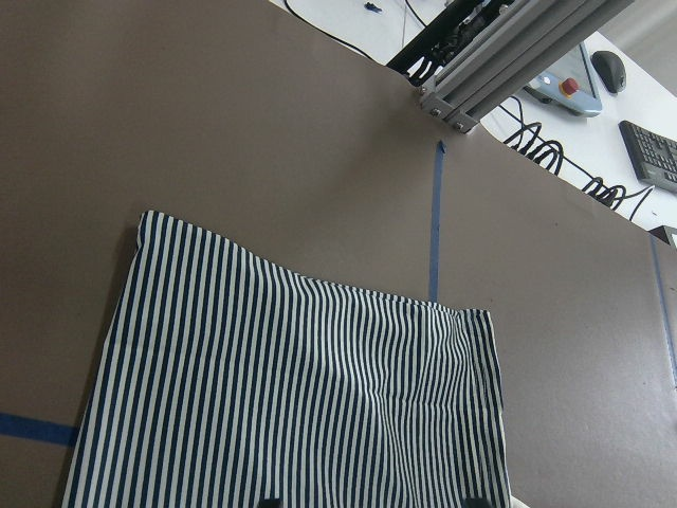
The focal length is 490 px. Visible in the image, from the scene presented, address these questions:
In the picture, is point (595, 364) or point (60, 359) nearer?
point (60, 359)

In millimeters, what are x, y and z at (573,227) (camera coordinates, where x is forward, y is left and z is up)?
(609, -290, 37)

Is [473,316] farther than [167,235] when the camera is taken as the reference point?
Yes

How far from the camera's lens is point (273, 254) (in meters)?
0.371

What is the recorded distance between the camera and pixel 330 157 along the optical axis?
43.7cm

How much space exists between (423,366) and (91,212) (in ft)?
0.892

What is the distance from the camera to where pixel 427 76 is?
62.0cm

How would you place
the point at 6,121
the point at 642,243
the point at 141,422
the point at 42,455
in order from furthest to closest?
the point at 642,243 → the point at 6,121 → the point at 141,422 → the point at 42,455

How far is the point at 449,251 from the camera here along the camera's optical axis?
474mm

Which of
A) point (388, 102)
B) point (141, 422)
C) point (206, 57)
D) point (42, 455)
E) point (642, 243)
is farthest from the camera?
point (642, 243)

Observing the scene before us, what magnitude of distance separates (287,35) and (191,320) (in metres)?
0.292

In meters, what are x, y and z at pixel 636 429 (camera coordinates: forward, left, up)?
(0.530, -0.322, -0.186)

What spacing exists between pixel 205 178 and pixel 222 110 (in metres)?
0.066

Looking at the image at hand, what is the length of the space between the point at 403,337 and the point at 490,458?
12.6 centimetres

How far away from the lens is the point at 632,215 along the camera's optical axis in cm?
89.4

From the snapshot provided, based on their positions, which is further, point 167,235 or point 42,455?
point 167,235

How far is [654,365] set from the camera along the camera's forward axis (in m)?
0.594

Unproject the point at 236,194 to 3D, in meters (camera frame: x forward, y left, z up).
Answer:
(0.372, 0.078, 0.047)

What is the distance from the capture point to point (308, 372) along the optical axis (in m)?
0.349

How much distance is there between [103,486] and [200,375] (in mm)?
78

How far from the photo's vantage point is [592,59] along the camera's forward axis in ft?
3.627

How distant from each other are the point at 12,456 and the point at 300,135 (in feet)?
0.997

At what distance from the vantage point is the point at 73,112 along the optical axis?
1.078 feet
